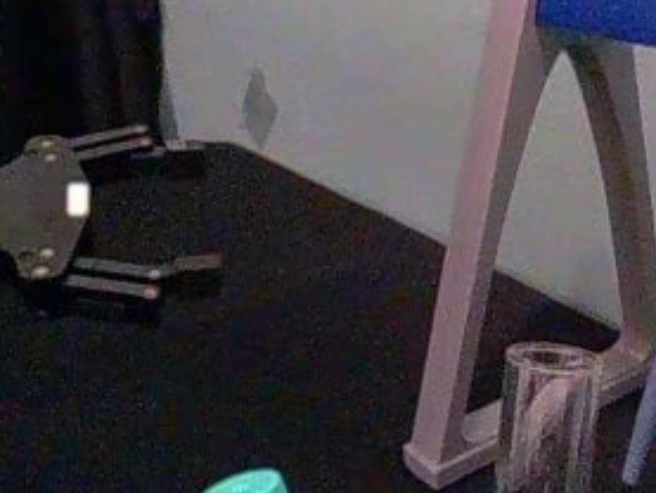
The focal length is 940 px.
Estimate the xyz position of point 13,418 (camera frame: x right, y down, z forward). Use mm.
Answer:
(-162, 90, 512)

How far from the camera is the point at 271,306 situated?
605 millimetres

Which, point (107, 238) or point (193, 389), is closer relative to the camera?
point (193, 389)

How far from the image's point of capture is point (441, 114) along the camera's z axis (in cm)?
64.3

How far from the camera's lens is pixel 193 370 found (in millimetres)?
539

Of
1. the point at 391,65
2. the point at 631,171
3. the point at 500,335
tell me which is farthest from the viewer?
the point at 391,65

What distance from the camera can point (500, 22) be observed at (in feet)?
1.220

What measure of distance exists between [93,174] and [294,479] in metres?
0.167

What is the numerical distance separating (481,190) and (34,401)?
0.920 ft

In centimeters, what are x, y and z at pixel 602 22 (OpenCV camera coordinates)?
(10.1, -8.3, 33.3)

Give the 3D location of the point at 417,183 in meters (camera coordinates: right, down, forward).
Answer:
(0.068, -0.047, 0.692)

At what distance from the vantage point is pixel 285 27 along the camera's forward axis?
79.4 cm

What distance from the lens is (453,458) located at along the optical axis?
1.392 ft

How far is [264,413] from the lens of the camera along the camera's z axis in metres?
0.493

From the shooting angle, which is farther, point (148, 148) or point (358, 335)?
point (358, 335)

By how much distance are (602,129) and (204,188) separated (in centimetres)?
46.1

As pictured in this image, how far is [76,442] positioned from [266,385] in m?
0.100

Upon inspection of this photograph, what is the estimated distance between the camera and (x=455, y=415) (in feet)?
1.373

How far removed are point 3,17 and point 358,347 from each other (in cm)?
63.0

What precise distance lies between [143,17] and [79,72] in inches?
3.43

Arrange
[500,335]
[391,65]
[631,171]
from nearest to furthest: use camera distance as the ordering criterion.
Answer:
[631,171] < [500,335] < [391,65]

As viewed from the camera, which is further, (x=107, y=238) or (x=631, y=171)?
(x=107, y=238)

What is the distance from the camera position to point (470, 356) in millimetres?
413
